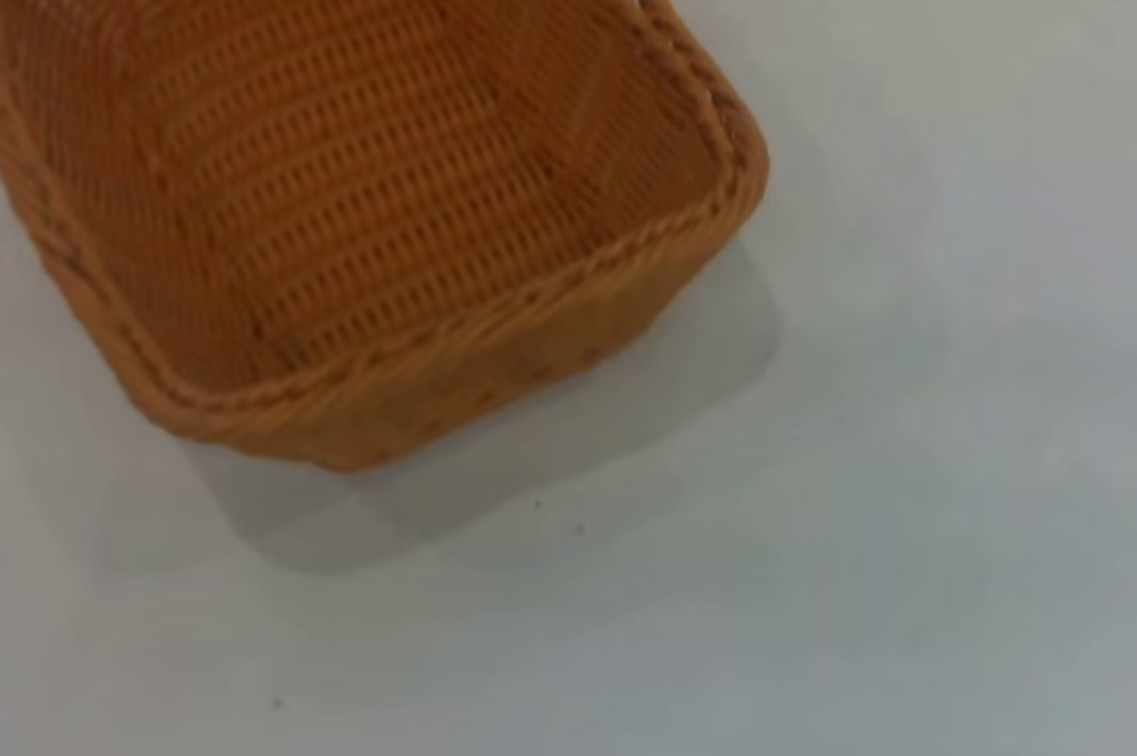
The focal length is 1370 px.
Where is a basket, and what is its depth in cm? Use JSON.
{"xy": [356, 177], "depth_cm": 50.5}
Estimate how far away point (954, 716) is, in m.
0.42
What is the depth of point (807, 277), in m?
0.49
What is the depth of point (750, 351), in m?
0.48
